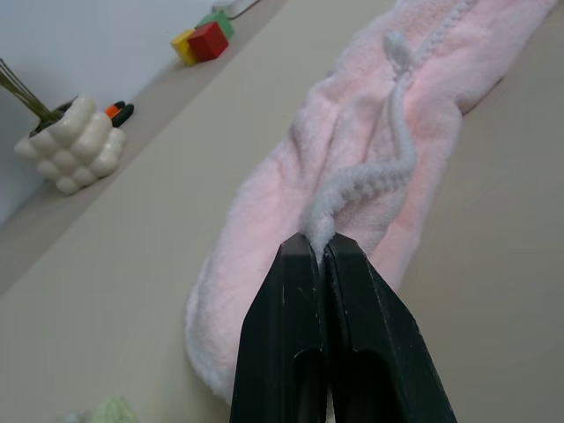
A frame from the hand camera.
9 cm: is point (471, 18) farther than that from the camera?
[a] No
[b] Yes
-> b
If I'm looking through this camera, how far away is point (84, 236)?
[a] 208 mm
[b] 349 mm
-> b
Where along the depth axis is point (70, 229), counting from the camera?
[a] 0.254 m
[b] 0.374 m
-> b
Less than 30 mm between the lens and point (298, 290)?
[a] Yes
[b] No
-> b
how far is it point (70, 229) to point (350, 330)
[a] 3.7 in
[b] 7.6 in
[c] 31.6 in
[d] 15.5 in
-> d
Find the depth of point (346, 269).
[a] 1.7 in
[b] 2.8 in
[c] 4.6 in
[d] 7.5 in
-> b
